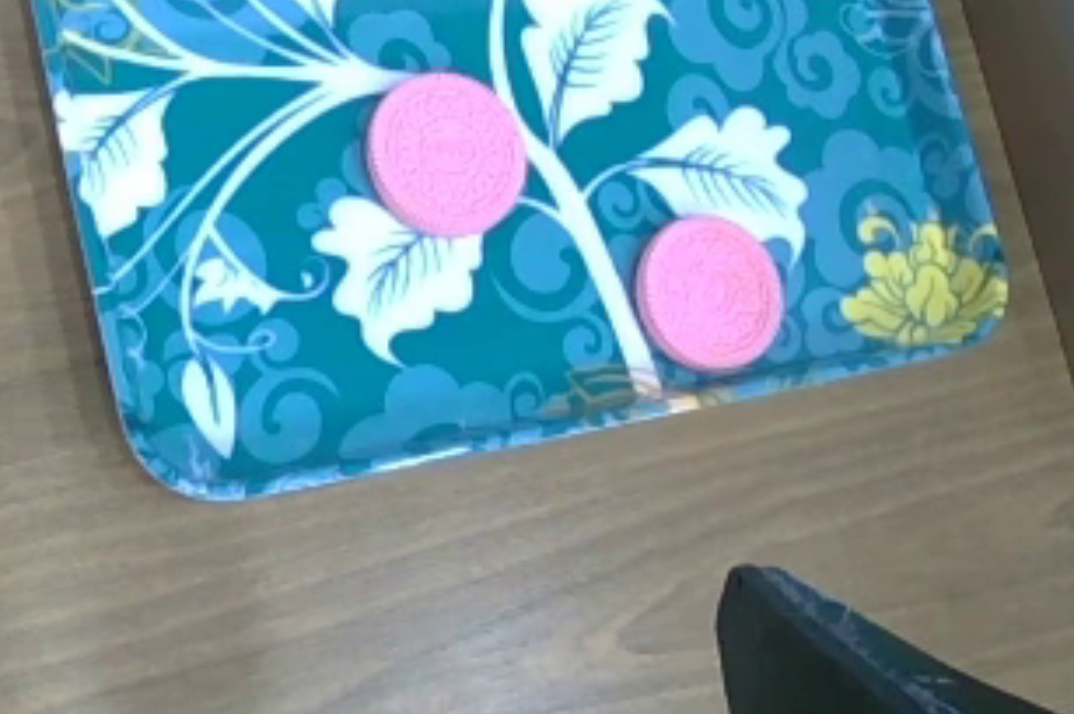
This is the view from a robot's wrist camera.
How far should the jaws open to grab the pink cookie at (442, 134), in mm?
42 mm
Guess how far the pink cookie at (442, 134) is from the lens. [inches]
14.2 in
